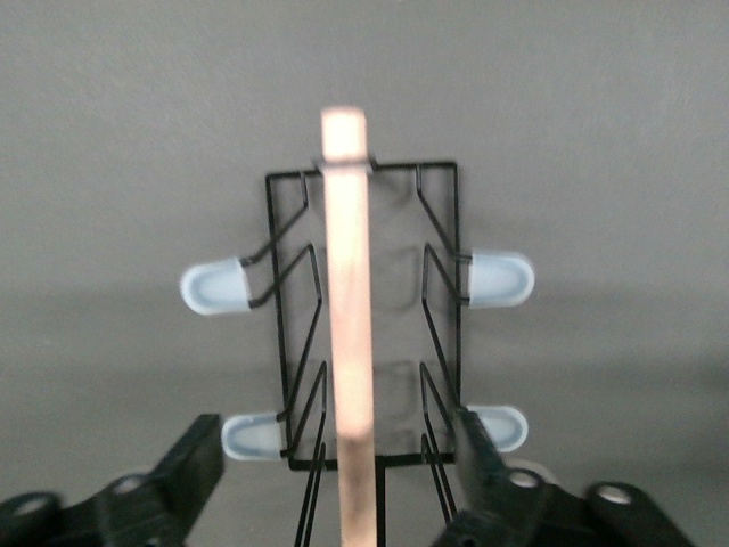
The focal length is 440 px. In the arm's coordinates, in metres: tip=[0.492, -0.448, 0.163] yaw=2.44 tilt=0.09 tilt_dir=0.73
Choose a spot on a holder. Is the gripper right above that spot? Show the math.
Holder: at (455, 342)
Going straight down, the gripper lands at: (343, 422)
Offset right in the picture ~ 0.073 m
Offset up in the picture ~ -0.015 m (measured parallel to the ground, though from here the point appears above the landing spot)
Picture right, in the arm's axes = (cos(yaw), sin(yaw)) = (cos(2.44), sin(2.44)) = (-0.764, 0.645)
Picture up, in the arm's axes = (-sin(yaw), cos(yaw)) = (-0.645, -0.764)
Move = offset right * picture right + offset up * picture up = 0.073 * (-0.764, 0.645) + (-0.015) * (-0.645, -0.764) = (-0.046, 0.059) m
Target = tip + move = (0.492, -0.448) + (-0.046, 0.059) = (0.446, -0.389) m
Length of the move = sqrt((-0.046)**2 + 0.059**2) = 0.075 m
Lined up (within 0.02 m)? 0.075 >= 0.02, so no
